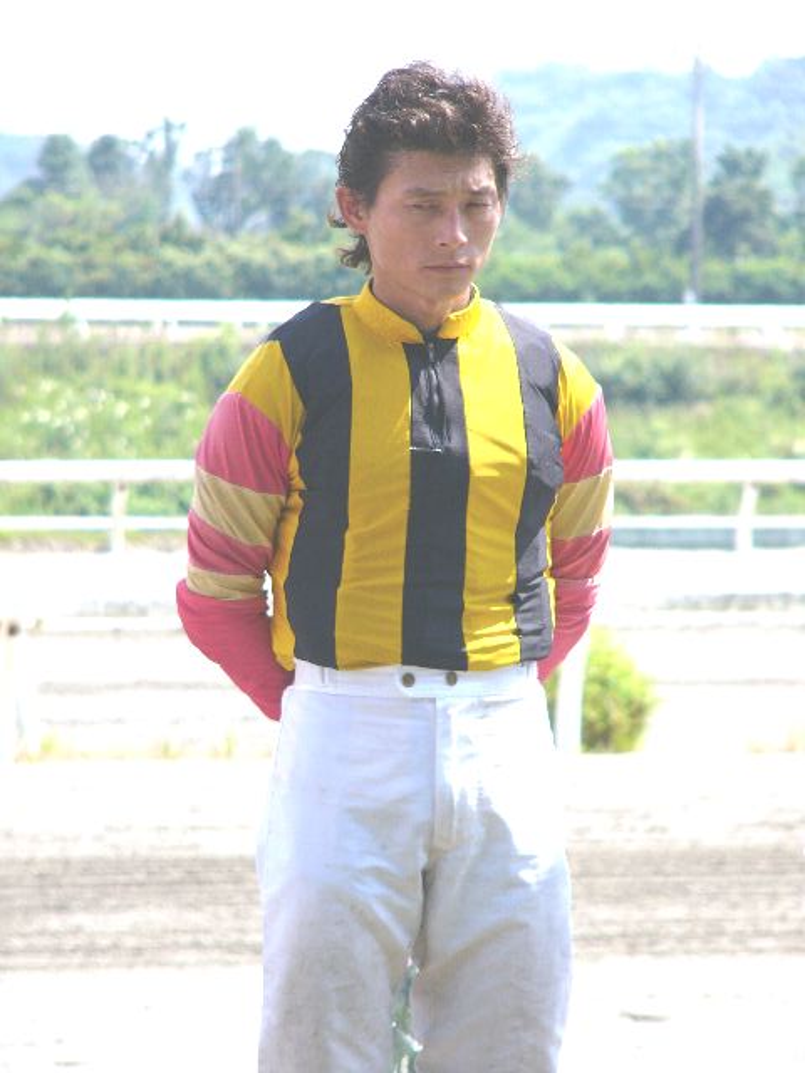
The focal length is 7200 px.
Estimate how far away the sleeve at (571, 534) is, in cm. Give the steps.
Endpoints: (592, 400), (567, 657)
Actual size: about 27.6 cm
Size in the image = sqrt((592 - 567)^2 + (657 - 400)^2) = 258 px
Distance = focal length * actual size / size in the image = 7200 * 27.6 / 258 = 770.2 cm
